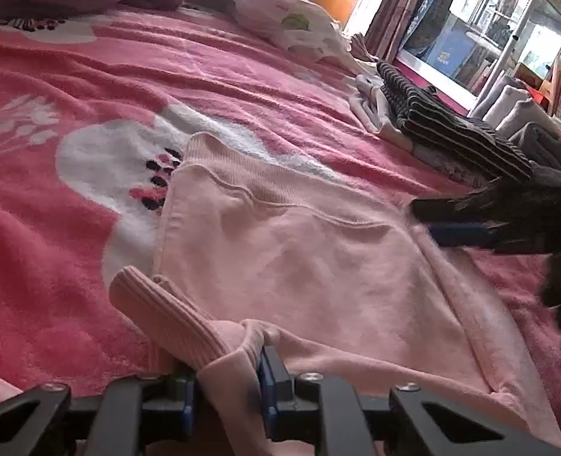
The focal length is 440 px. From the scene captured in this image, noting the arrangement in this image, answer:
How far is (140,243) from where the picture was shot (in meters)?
0.20

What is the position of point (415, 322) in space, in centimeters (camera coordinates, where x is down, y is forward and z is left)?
(5.2, 23.8, -7.8)

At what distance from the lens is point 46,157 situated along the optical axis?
22.0 centimetres

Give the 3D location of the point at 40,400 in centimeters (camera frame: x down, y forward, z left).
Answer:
(3.5, 7.6, 4.9)

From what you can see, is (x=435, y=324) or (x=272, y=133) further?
(x=272, y=133)

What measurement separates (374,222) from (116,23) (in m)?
0.43

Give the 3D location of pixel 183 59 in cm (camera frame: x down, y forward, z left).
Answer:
(-19.3, 46.5, 10.6)

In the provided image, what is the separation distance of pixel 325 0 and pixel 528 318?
324.0cm

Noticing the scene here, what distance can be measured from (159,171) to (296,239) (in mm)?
91

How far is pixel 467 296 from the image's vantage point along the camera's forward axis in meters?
0.28

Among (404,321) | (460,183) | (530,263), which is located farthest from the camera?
(460,183)

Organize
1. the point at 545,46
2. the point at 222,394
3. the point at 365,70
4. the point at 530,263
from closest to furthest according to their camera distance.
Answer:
1. the point at 222,394
2. the point at 530,263
3. the point at 365,70
4. the point at 545,46

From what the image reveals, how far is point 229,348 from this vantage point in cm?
12.2

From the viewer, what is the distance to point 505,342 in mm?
255

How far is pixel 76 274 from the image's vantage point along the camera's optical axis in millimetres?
172

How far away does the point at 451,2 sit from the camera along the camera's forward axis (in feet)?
6.14

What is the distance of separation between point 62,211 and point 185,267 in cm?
6.7

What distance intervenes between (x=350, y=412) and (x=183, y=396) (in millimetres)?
39

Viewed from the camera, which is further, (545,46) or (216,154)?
(545,46)

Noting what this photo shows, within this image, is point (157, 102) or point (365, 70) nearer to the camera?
point (157, 102)

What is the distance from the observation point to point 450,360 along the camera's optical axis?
0.758 ft

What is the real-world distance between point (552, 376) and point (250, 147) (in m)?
0.29

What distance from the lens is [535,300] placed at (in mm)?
356
